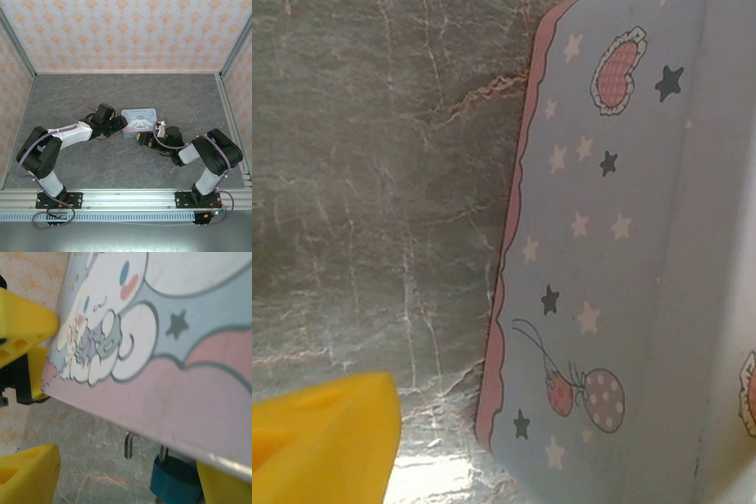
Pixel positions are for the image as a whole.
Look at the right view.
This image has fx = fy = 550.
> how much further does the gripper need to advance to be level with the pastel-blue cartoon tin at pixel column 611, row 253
Around 0.02 meters
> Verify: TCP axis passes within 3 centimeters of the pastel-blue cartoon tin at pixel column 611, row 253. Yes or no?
Yes
